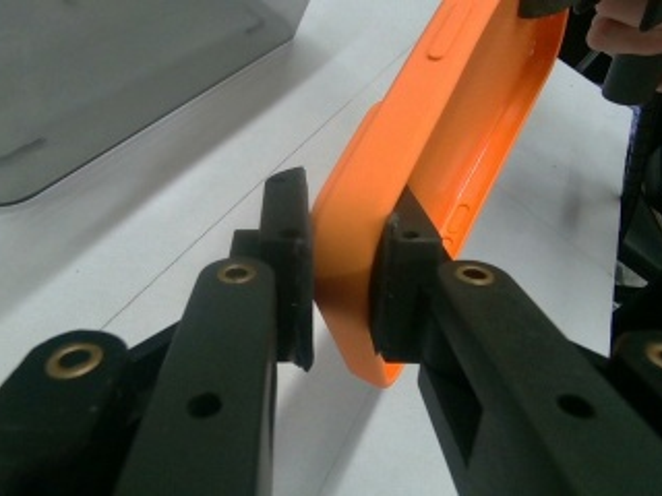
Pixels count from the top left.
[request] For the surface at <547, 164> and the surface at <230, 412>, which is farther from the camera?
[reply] the surface at <547, 164>
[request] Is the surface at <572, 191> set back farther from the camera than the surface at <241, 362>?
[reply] yes
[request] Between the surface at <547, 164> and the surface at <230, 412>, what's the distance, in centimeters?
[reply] 34.2 centimeters
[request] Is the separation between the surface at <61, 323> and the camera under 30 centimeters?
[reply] yes
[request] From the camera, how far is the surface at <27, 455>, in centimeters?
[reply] 4.4 centimeters
